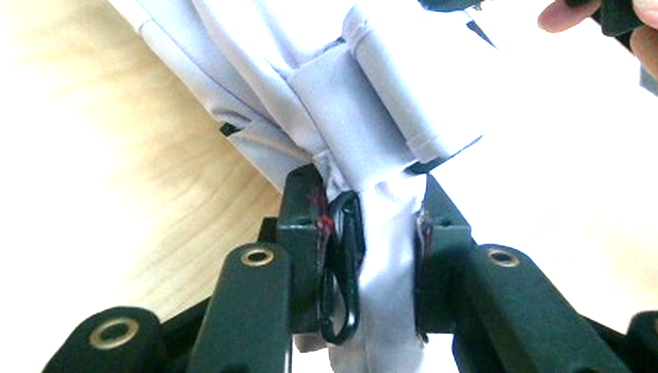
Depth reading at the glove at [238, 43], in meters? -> 0.089
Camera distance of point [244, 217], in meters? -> 0.178
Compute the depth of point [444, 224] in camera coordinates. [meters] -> 0.081
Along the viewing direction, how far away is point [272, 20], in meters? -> 0.089
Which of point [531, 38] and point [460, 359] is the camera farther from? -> point [531, 38]
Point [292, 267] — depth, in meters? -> 0.073
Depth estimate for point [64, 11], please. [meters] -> 0.194
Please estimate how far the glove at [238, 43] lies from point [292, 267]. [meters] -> 0.053
